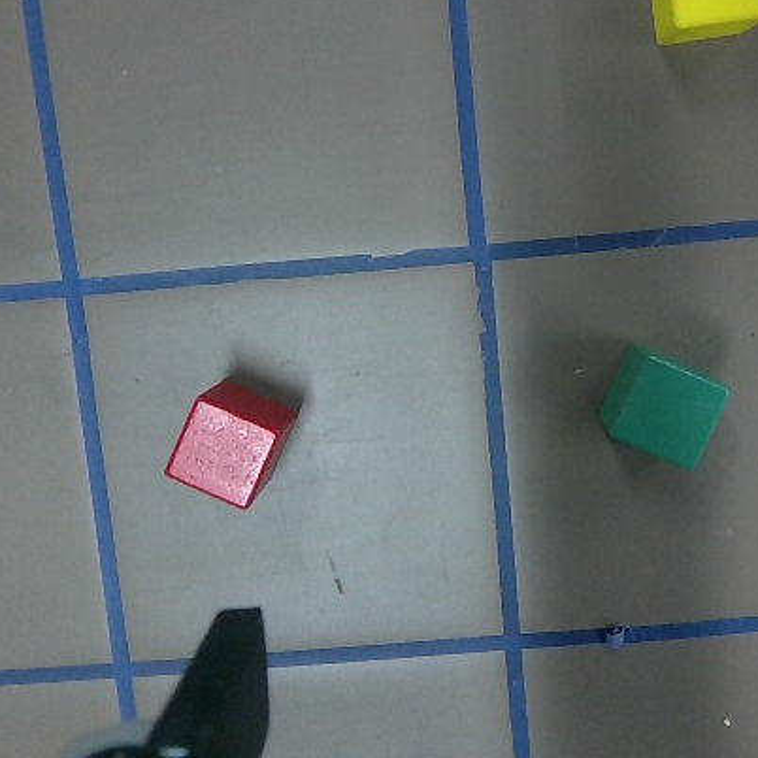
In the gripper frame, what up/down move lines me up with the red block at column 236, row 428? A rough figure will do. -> Down by 0.04 m
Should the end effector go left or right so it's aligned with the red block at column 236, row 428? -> Left
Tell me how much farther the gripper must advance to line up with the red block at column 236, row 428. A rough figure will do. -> 0.30 m
